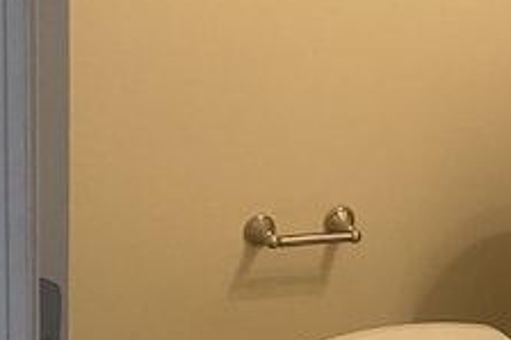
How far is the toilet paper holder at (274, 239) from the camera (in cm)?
255.5
